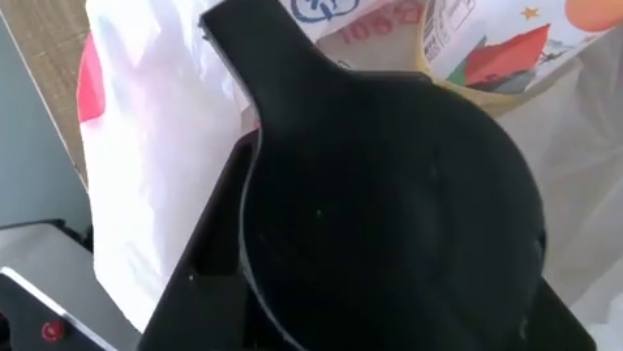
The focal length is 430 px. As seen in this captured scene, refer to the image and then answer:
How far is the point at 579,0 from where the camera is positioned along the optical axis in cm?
13.3

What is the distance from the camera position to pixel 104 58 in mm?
95

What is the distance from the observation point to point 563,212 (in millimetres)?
217

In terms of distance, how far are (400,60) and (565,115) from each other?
0.291 feet

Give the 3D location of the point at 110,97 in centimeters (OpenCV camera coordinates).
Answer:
(-4.7, -1.8, 9.7)

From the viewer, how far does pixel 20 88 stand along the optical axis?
1.005 m

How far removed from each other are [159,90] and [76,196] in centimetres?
99.5

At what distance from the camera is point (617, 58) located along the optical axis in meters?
0.233

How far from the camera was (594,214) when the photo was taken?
0.216 m

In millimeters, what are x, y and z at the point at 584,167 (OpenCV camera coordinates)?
(138, -4, 219)

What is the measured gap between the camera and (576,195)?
0.714 feet

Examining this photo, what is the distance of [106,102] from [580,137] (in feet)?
0.735

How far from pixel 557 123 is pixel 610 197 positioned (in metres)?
0.045

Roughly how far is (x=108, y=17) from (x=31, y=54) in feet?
0.488

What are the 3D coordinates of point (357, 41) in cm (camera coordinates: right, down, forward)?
(2.4, -7.1, 22.2)

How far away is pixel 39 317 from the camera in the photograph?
666 mm

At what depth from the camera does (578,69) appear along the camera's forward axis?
0.750 feet
